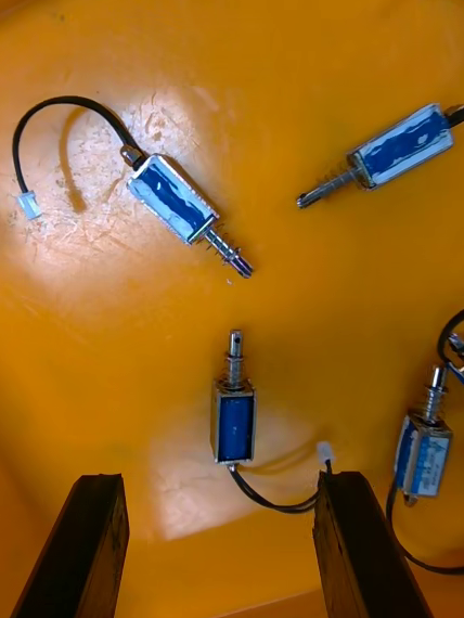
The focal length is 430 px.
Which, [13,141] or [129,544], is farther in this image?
[129,544]

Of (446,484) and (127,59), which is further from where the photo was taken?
(446,484)

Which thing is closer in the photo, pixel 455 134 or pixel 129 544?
pixel 455 134

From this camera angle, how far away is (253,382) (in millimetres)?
175

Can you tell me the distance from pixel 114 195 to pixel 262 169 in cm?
5.5

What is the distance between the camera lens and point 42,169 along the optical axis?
15.3 centimetres

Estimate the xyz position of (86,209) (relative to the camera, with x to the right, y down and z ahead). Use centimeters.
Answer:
(-5.5, -3.7, 15.7)

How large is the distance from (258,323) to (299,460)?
2.51 inches

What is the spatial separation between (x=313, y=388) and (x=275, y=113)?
0.349 feet

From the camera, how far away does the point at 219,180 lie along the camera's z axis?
0.500 ft

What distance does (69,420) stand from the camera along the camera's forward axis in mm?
183

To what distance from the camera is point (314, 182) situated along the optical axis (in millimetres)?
152

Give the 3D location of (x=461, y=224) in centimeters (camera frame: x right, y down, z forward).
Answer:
(8.3, -3.1, 15.4)

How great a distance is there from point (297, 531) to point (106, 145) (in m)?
0.18

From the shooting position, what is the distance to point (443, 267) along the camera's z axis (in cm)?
15.9

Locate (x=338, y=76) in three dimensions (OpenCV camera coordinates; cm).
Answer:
(3.6, -7.9, 14.1)

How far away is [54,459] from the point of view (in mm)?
189

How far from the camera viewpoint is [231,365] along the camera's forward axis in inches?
6.62

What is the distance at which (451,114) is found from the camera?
0.13 m

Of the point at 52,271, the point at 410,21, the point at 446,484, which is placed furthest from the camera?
the point at 446,484

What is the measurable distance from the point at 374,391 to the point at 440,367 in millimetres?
27

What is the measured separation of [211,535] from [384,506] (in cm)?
7.8

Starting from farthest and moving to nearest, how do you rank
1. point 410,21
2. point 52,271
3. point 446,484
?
1. point 446,484
2. point 52,271
3. point 410,21
